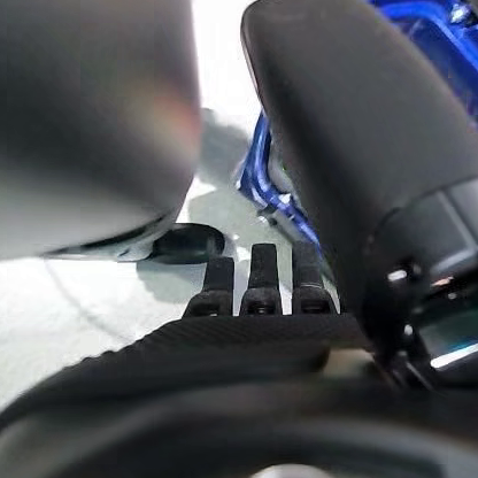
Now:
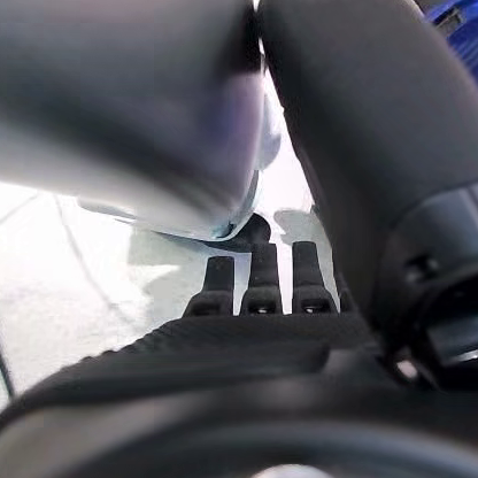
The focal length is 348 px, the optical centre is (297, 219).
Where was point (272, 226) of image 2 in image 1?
[225, 233]
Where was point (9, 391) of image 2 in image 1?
hidden
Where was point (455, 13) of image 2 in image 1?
hidden
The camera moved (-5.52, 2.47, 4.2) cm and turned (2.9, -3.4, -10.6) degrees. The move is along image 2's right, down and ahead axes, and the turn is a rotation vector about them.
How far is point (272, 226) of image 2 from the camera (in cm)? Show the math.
Same point in image 1: (225, 233)
Lens distortion: small
With the camera's turn undone = (225, 233) rotated by (-2.9, 3.4, 10.6) degrees = (243, 239)
Disparity in x = 243 − 272 = -29 px
Pixels from centre = 243 − 297 = -54 px
Depth = (focal length × move right − pixels from centre × move ahead) ÷ disparity = (348 × (-5.52) − (-54) × 4.2) ÷ (-29) = (-1920.96 − (-226.8)) ÷ (-29) = -1694.16 ÷ (-29) = 58.4 cm
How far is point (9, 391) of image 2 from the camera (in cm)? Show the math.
Same point in image 1: hidden, so can't triangulate
Depth ≈ 45.2 cm
